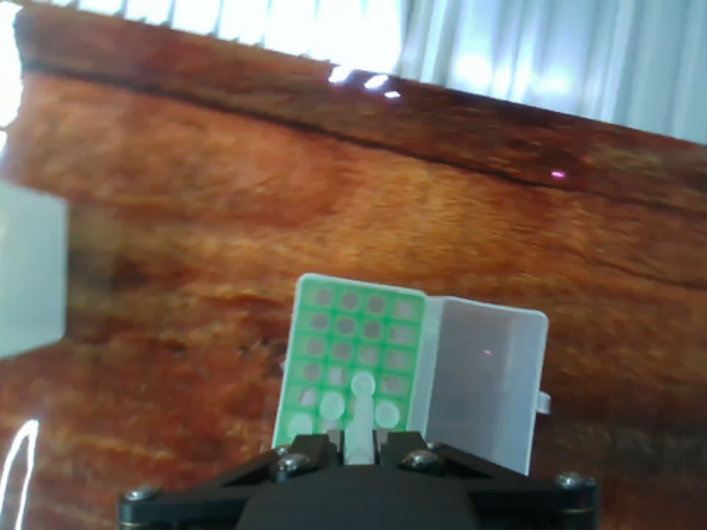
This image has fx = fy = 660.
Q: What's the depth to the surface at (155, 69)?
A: 57.6 cm.
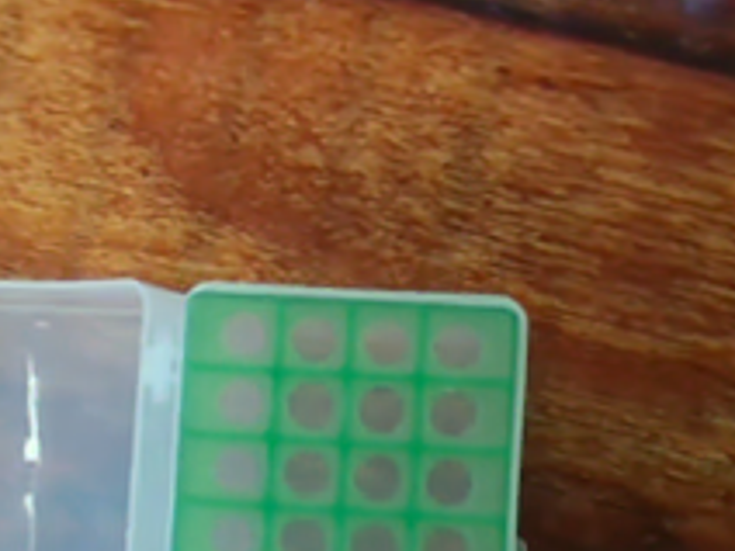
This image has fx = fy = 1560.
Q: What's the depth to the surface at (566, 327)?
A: 51.9 cm.
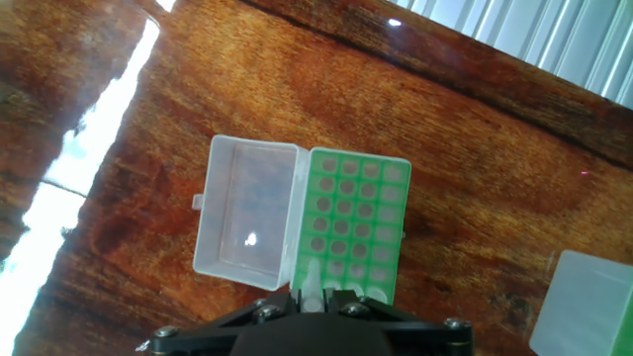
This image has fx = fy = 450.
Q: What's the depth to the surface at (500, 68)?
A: 51.2 cm.
